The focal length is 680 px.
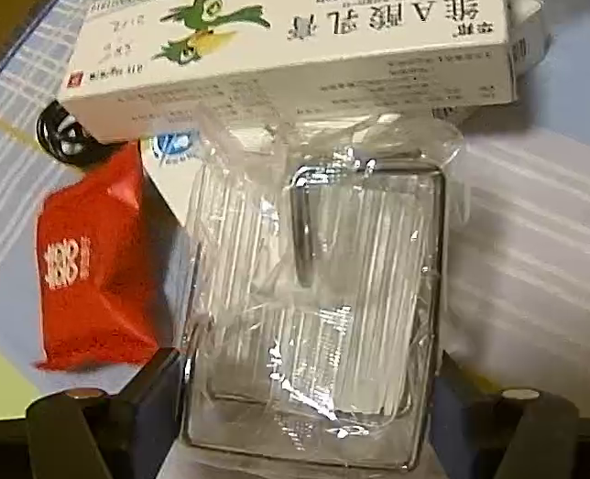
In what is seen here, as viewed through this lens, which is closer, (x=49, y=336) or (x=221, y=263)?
(x=221, y=263)

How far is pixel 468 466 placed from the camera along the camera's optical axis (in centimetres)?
10.0

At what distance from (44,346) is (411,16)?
153 millimetres

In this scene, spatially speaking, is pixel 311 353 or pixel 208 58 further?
pixel 208 58

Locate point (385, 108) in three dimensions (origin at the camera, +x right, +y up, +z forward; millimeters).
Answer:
(25, 36, 183)

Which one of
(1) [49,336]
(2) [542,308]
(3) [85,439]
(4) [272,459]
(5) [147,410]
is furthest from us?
(1) [49,336]

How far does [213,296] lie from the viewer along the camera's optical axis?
0.151 m

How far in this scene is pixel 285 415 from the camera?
14.1 centimetres

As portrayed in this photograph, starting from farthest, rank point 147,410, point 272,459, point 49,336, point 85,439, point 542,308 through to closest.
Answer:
1. point 49,336
2. point 542,308
3. point 272,459
4. point 147,410
5. point 85,439

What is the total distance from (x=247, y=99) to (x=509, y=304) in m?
0.092

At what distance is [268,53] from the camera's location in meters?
0.174

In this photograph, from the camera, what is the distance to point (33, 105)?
27.9 cm

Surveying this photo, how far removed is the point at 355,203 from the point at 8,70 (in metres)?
0.218

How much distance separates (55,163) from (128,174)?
0.067 m

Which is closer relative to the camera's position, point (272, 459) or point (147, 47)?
point (272, 459)

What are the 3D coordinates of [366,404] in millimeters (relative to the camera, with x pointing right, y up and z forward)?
(15, -34, 138)

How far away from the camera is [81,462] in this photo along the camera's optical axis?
0.081m

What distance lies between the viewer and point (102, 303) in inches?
7.85

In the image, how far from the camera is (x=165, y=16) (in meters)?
0.190

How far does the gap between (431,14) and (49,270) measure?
14.0 centimetres

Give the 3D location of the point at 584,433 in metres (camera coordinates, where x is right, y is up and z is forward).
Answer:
(0.042, -0.029, 0.090)

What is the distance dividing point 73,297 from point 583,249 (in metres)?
0.152

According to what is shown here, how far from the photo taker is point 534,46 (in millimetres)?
203
